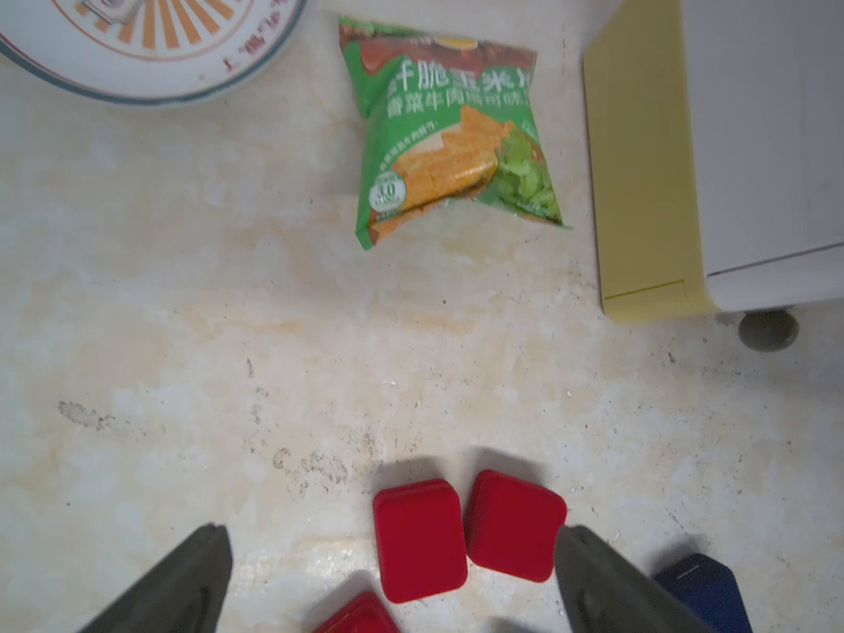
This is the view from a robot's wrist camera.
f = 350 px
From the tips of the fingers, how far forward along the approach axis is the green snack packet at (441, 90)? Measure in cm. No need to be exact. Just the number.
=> 17
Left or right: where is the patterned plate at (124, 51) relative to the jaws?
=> left
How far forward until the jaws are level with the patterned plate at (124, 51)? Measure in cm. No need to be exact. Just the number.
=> 19
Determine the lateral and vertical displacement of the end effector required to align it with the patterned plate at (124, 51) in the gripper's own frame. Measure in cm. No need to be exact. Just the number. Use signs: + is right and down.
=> [-15, -13]
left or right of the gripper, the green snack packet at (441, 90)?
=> right
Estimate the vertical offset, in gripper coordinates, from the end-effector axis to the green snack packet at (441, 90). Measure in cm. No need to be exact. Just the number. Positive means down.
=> -11
